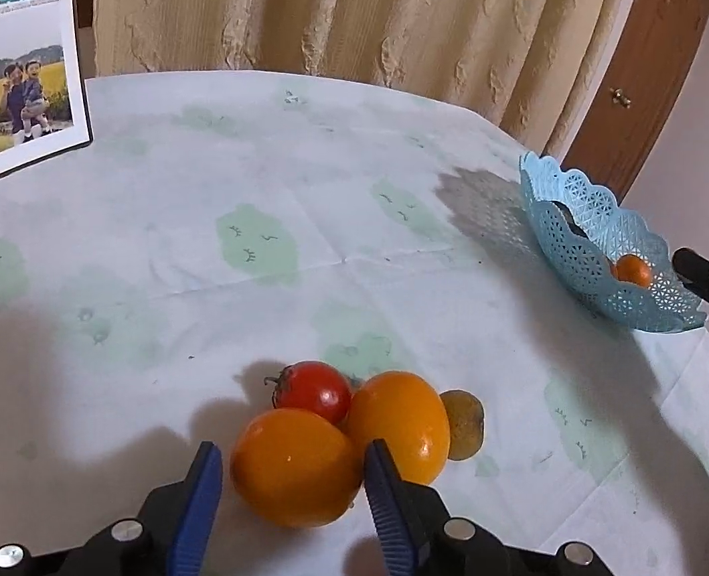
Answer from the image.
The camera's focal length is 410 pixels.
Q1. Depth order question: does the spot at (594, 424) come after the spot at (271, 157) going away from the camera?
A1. No

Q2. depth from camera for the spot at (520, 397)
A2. ~0.198 m

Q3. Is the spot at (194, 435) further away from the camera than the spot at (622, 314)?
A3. No

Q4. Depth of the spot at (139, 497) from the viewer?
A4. ~0.109 m

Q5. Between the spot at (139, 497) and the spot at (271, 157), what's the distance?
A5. ~0.260 m

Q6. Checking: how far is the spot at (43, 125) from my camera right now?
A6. ~0.228 m

